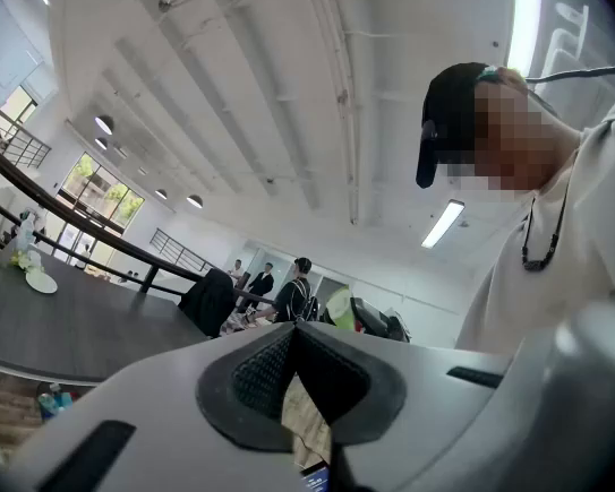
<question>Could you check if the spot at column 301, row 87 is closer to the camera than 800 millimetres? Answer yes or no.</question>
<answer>No.</answer>
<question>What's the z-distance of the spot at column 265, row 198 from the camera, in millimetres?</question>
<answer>5282 millimetres.</answer>
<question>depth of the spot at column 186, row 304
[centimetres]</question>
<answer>115.2 centimetres.</answer>
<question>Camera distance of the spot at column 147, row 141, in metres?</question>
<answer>3.614 metres.</answer>
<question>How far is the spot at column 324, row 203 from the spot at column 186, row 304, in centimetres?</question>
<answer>366.8 centimetres.</answer>
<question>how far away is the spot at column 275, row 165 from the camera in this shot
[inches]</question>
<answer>146.5 inches.</answer>
